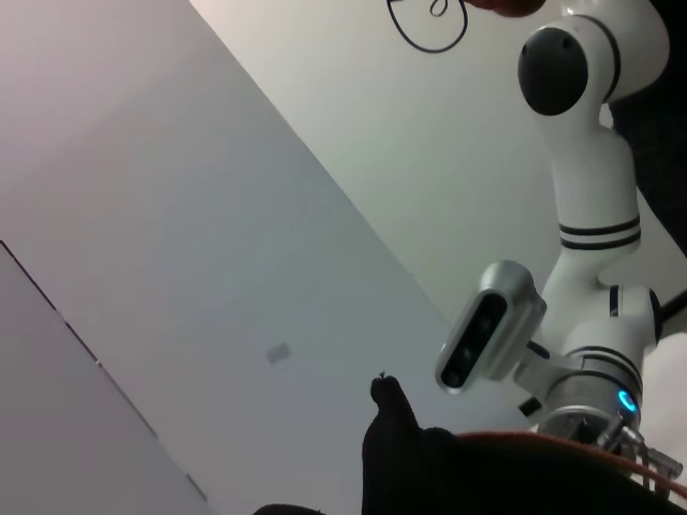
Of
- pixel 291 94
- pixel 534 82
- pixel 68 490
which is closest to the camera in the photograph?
pixel 534 82

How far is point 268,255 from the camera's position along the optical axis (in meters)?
0.88

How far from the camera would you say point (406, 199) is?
7.926 feet

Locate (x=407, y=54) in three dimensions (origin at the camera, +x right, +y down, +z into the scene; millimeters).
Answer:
(256, -747, 2371)

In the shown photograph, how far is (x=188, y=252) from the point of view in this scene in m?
0.89

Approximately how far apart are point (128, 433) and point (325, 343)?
0.28m

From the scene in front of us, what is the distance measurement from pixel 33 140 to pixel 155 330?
12.22 inches

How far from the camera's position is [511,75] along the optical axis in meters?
2.37

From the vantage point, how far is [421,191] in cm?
241.1

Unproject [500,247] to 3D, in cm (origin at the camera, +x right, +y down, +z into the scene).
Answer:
(60.6, -4.9, 241.5)

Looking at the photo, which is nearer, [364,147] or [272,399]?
[272,399]

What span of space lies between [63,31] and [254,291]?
439 millimetres

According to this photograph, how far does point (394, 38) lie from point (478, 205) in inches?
26.66

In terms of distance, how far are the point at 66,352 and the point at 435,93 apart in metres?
1.83

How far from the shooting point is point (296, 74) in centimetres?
238.5

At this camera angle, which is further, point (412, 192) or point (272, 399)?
point (412, 192)

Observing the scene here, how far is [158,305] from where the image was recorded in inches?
35.14

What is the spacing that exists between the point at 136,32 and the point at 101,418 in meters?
0.51

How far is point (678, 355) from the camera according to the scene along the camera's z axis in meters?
0.71

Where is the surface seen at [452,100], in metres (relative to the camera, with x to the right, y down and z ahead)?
(0.421, -0.583, 2.381)

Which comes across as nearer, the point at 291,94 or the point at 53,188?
the point at 53,188

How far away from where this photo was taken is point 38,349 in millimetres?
817

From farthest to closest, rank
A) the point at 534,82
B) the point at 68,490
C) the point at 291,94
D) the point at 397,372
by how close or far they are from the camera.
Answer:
the point at 291,94 → the point at 397,372 → the point at 68,490 → the point at 534,82
